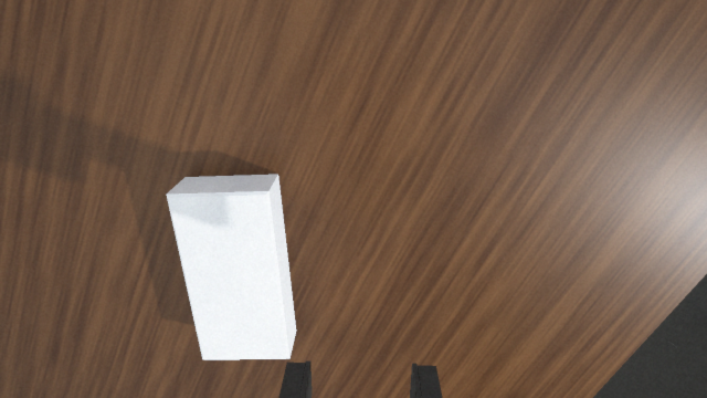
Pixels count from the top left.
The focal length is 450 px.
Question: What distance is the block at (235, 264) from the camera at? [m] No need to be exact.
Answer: 0.21

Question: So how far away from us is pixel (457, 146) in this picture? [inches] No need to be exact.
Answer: 8

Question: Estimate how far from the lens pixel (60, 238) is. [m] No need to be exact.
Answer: 0.23

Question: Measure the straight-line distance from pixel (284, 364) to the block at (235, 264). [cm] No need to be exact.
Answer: 9

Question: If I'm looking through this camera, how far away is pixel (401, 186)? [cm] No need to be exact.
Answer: 21

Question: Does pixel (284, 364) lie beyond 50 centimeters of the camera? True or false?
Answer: False

